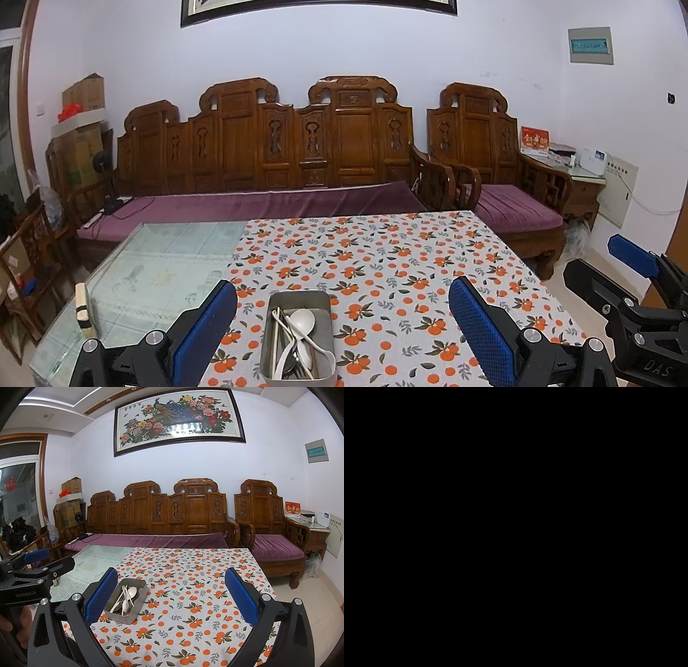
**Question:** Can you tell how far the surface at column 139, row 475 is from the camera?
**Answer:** 162 centimeters

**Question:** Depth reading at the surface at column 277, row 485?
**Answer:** 121 centimeters

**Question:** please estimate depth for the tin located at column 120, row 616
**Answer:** 35 centimeters

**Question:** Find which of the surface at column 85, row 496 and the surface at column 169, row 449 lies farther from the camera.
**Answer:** The surface at column 85, row 496

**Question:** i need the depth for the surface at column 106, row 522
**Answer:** 182 centimeters

